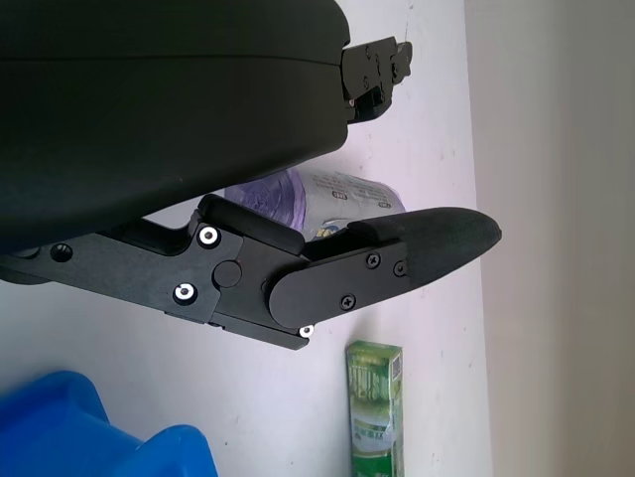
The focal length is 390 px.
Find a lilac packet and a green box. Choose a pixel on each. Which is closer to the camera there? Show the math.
Lilac packet: at (337, 194), depth ≈ 19.0 cm
Green box: at (375, 407), depth ≈ 26.0 cm
Depths: 19.0 < 26.0
Closer: lilac packet
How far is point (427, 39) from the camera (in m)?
0.358
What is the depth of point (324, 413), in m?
0.252
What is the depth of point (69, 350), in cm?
14.1
